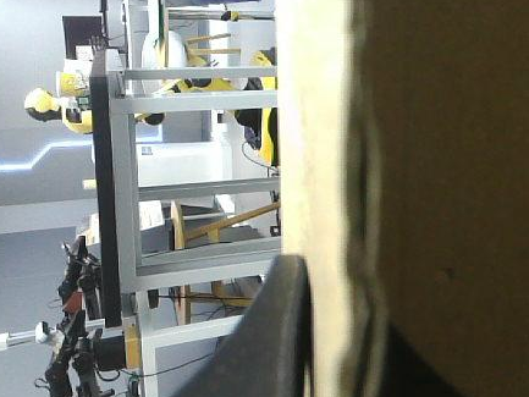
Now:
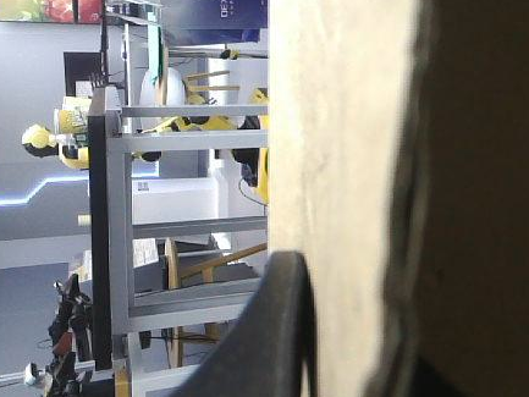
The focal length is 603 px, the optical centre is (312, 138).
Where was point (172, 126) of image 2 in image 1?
[175, 89]
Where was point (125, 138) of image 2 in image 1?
[128, 99]
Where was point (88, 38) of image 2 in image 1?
[87, 1]
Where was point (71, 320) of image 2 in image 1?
[80, 280]
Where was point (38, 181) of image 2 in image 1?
[42, 146]
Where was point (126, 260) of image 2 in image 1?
[133, 222]
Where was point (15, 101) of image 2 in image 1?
[16, 66]
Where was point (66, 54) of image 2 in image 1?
[65, 18]
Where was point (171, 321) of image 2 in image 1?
[178, 280]
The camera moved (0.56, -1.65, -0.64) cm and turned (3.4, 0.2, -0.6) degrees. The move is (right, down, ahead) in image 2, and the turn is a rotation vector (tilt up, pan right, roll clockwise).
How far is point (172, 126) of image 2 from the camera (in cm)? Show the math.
In image 1: (175, 89)
Lens distortion: small
Without the rotation = (175, 89) rotated by (-3.4, -0.2, 0.6) degrees = (174, 123)
Parallax in y = 123 - 126 = -3 px, too small to triangulate
Depth ≈ 374.9 cm
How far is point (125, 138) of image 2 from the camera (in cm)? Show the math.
In image 1: (128, 99)
Lens distortion: small
Without the rotation = (128, 99) rotated by (-3.4, -0.2, 0.6) degrees = (126, 133)
Parallax in y = 133 - 138 = -5 px, too small to triangulate
Depth ≈ 206.2 cm
